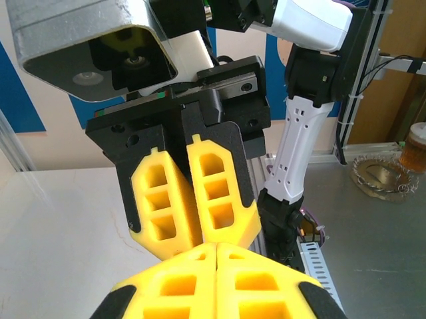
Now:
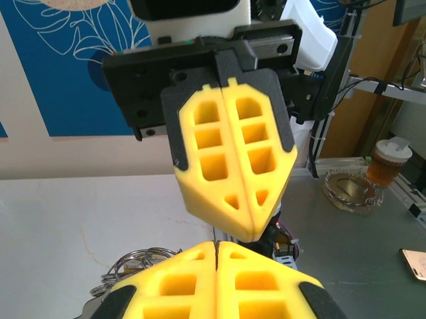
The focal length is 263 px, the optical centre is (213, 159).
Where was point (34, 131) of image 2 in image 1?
[68, 125]
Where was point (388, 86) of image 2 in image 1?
[423, 63]
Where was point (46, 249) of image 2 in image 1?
[82, 233]
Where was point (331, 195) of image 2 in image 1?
[360, 181]
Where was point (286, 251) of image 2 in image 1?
[311, 238]
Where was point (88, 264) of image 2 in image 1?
[119, 247]
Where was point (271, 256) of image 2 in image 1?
[296, 242]
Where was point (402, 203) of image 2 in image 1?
out of view
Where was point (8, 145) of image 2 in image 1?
[47, 139]
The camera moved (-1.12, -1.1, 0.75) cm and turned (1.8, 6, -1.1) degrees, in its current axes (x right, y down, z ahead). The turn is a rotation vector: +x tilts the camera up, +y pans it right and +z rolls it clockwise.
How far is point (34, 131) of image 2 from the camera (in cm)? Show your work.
Match in image 1: (68, 125)
Lens distortion: small
With the camera's turn undone = (68, 125) rotated by (-1.8, -6, 1.1) degrees = (31, 128)
Parallax in x = 31 - 34 = -3 px, too small to triangulate
Estimated depth ~ 73.3 cm
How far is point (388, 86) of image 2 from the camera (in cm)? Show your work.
Match in image 1: (423, 63)
Lens distortion: small
With the camera's turn undone = (423, 63) rotated by (-1.8, -6, 1.1) degrees = (381, 82)
Parallax in x = 381 - 388 = -7 px, too small to triangulate
Estimated depth ~ 64.4 cm
